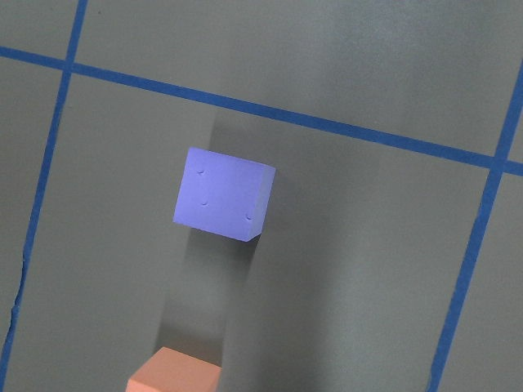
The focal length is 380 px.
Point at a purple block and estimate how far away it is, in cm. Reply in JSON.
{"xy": [221, 193], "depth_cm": 28.3}
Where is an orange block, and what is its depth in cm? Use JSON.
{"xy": [176, 371], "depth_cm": 32.4}
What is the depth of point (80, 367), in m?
0.377
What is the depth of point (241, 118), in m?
0.340
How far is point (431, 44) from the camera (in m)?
0.309
